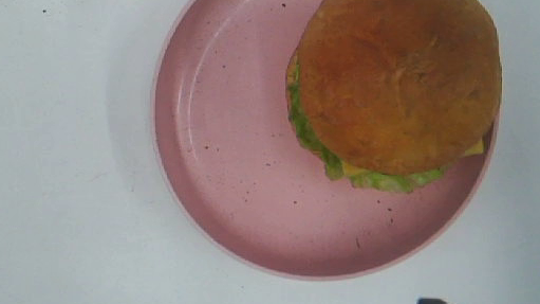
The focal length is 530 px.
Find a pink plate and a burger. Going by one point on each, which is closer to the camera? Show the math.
Pink plate: at (230, 163), depth ~ 35.1 cm
Burger: at (394, 77), depth ~ 24.4 cm
Comparison: 24.4 < 35.1
Closer to the camera: burger
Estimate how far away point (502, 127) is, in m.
0.349
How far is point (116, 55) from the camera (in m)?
0.351
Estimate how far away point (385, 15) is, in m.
0.248
